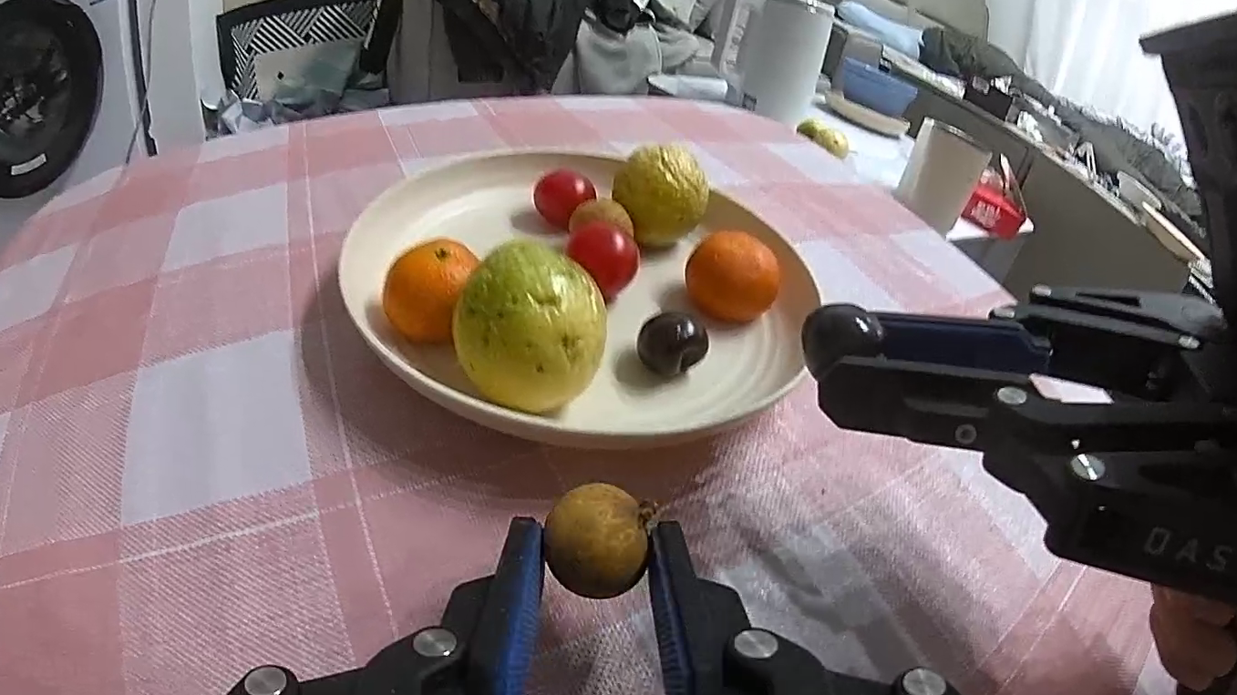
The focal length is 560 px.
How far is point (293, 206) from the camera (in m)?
0.26
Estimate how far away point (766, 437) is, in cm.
19.4
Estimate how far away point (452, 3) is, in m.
0.81
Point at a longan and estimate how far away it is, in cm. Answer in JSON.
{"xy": [598, 551], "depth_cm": 11.0}
